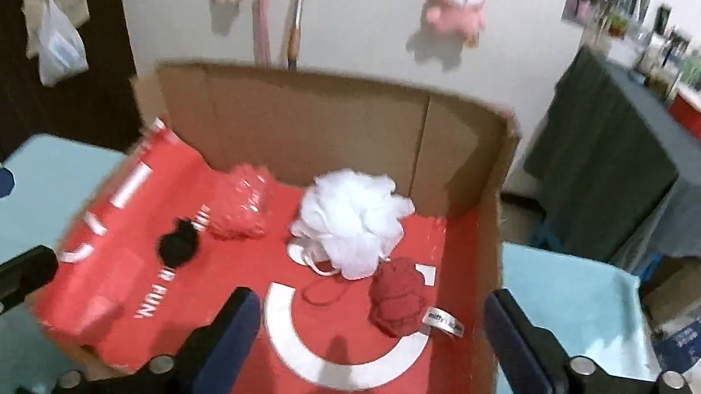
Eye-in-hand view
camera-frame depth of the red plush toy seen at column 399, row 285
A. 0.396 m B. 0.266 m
B. 0.266 m

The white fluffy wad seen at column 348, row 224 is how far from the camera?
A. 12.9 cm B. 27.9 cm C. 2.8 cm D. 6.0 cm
B. 27.9 cm

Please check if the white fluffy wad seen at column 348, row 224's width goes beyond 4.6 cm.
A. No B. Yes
B. Yes

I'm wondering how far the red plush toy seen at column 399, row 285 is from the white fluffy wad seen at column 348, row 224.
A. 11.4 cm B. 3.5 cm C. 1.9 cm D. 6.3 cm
D. 6.3 cm

